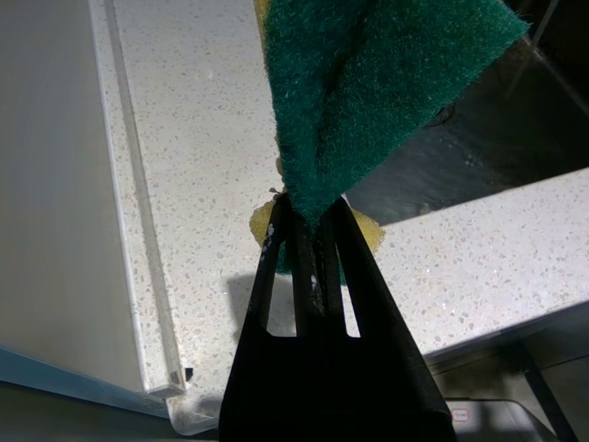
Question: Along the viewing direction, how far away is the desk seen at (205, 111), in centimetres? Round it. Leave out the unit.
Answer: 40

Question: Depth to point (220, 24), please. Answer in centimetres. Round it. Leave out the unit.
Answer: 46

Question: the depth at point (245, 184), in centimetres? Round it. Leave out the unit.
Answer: 36

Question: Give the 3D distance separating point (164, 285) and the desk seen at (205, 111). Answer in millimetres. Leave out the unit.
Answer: 176

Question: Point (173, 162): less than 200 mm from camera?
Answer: no

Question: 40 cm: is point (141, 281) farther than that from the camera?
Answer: no

